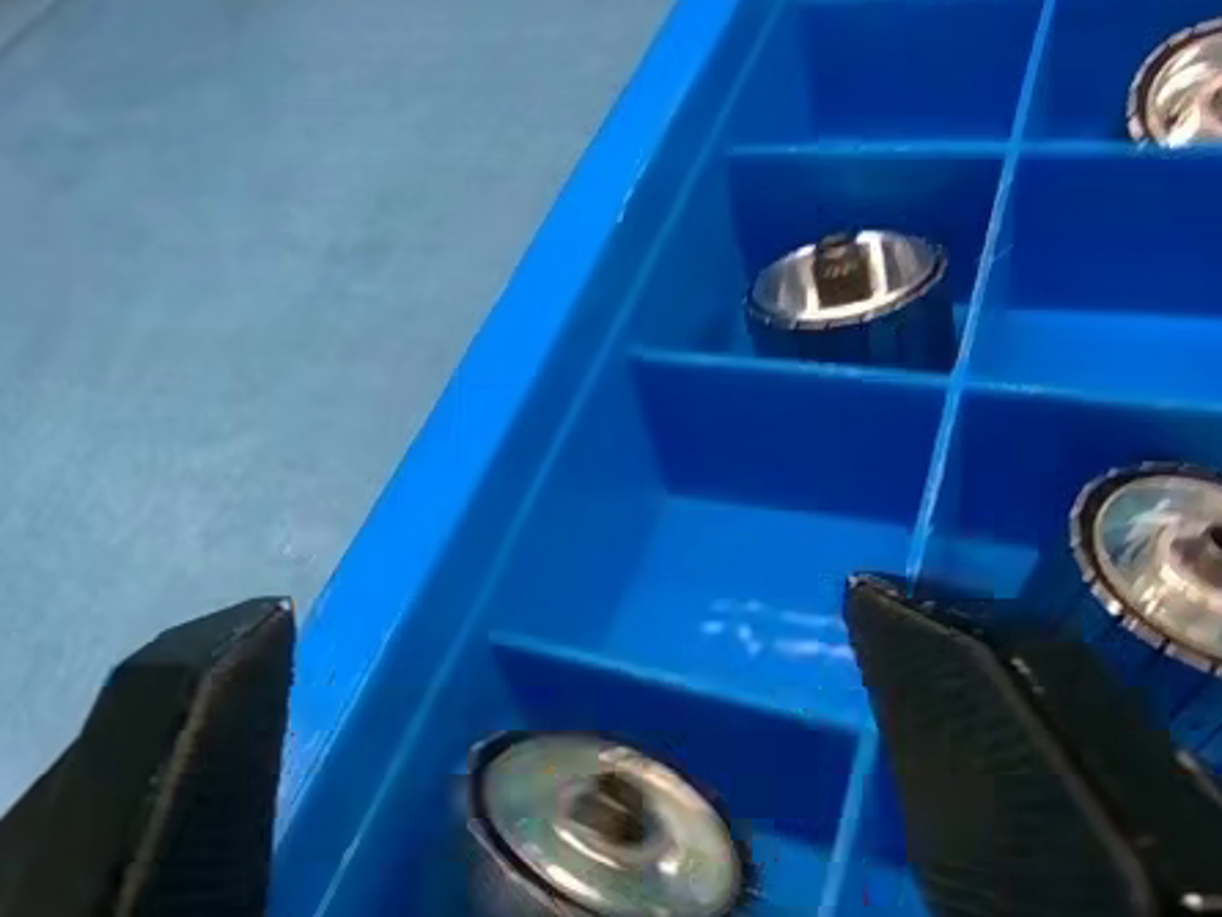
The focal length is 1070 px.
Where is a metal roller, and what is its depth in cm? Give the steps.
Pixel: (860, 295)
Opposite edges: (752, 287), (952, 303)
Size in the image = √((952 − 752)² + (303 − 287)²) = 201 px
Actual size ≈ 3.3 cm
Distance = focal length × actual size / size in the image = 1070 × 3.3 / 201 = 17.6 cm
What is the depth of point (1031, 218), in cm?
18.3
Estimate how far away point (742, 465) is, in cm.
17.5
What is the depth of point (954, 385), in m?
0.149
